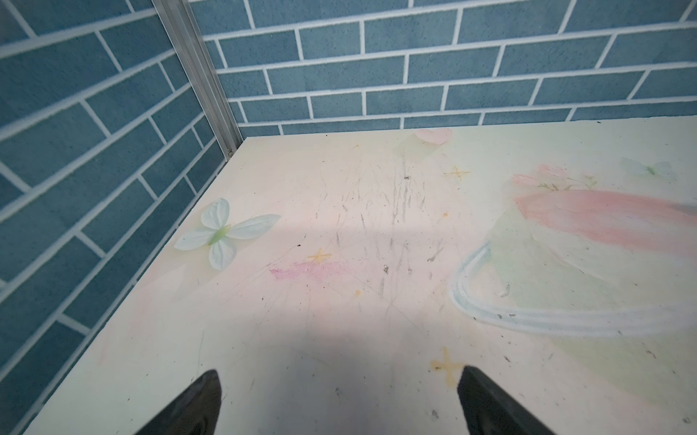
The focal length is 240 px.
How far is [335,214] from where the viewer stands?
0.279 meters

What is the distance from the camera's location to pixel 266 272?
238mm

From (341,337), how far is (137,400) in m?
0.154

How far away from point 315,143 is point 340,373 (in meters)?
0.319

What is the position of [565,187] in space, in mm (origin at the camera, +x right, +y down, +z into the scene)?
(244, -50, 263)

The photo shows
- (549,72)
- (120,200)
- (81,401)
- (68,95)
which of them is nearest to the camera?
(81,401)

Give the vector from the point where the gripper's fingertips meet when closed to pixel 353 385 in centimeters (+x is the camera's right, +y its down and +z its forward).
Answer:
(1.1, 4.3, 7.2)

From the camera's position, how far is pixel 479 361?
166 millimetres

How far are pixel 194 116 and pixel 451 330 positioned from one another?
1.543 ft

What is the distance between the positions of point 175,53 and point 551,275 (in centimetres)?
53.5

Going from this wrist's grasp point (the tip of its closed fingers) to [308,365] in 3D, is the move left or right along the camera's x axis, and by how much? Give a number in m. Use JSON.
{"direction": "left", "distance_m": 0.022}

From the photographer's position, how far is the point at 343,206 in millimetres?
286

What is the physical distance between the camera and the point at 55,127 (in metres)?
0.242

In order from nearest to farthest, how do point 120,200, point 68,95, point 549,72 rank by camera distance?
1. point 68,95
2. point 120,200
3. point 549,72

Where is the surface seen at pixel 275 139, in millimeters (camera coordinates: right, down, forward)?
(-109, -157, 417)

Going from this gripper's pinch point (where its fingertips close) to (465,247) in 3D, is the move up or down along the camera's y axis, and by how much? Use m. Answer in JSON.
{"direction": "up", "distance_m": 0.042}

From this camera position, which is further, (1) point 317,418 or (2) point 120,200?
(2) point 120,200

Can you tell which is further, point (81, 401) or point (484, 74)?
point (484, 74)

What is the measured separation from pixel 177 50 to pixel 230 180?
0.670 feet

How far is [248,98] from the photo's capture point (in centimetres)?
41.9

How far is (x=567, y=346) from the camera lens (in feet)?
0.543

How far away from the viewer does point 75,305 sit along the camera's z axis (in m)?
0.257

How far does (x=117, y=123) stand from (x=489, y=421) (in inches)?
16.77

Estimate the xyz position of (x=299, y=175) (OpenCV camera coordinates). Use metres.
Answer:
(-0.055, -0.079, 0.336)

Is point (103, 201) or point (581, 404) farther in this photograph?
point (103, 201)

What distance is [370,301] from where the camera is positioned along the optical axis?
20.4 centimetres

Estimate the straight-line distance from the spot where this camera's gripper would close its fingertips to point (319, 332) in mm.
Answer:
101
